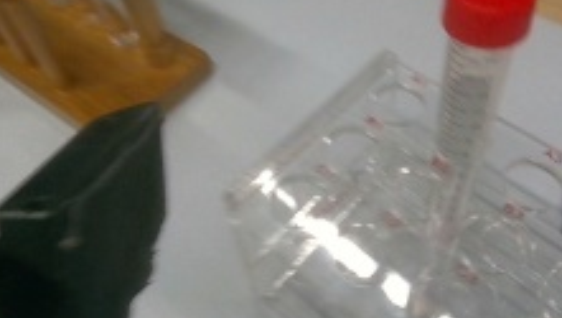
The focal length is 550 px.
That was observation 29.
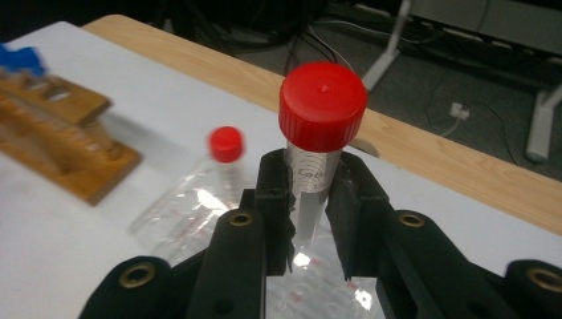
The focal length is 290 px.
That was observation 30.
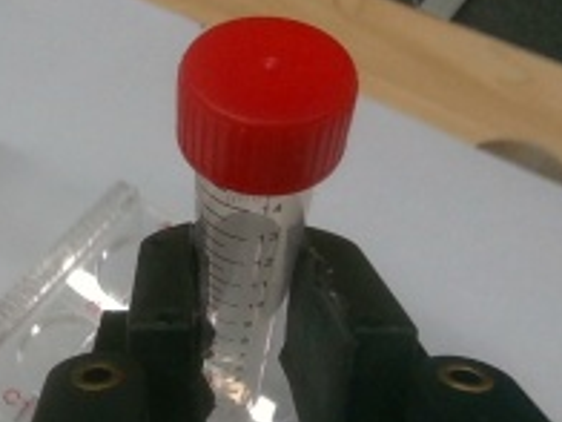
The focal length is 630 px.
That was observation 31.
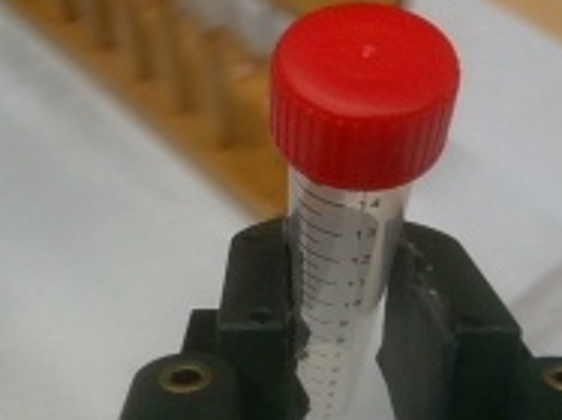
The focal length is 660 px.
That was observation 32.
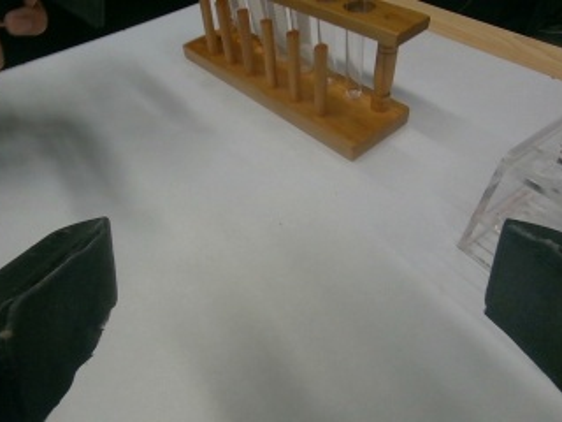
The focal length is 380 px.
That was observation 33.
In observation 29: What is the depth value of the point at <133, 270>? 8.0cm
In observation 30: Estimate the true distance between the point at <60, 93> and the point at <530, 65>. 209.2cm
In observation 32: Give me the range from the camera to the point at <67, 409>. 22.3cm
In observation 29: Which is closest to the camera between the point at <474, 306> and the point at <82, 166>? the point at <82, 166>
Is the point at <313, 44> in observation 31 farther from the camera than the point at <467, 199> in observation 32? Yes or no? no
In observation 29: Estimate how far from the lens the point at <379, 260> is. 14.8cm
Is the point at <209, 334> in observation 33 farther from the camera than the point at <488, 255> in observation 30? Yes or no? no
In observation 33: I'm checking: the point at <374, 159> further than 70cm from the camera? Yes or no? no
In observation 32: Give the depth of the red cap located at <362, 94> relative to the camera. 5.6cm
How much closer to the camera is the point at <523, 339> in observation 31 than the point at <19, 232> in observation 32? 5.7cm
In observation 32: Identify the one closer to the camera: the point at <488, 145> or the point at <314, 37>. the point at <314, 37>
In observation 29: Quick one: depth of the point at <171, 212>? 24.5cm
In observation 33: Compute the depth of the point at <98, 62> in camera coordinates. 42.0cm
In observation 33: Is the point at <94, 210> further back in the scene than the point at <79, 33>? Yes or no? no
